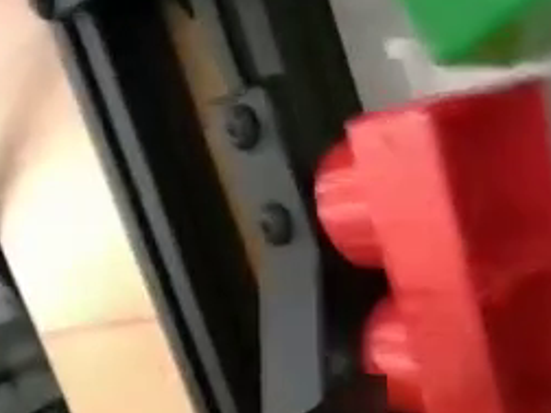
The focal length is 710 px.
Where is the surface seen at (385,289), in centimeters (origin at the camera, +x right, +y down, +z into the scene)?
(2.4, 1.8, 14.9)

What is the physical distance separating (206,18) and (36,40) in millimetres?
108

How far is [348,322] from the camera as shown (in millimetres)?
146

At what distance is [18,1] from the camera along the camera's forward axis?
0.811 feet

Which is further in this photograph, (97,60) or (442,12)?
(97,60)

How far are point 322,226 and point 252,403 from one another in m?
0.067

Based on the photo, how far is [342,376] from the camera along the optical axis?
0.144 meters

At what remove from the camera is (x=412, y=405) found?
0.132 metres

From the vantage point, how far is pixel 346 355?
0.145m

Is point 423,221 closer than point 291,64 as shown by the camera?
Yes

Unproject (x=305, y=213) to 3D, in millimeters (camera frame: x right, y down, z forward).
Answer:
(6, 1, 144)

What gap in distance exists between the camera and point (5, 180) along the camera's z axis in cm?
28.8

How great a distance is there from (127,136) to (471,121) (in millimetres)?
98

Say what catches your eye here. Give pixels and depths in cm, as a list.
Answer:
- red block (471, 282): 11.2 cm

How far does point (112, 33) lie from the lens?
0.181 m

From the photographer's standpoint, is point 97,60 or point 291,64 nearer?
point 291,64

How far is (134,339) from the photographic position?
0.842ft
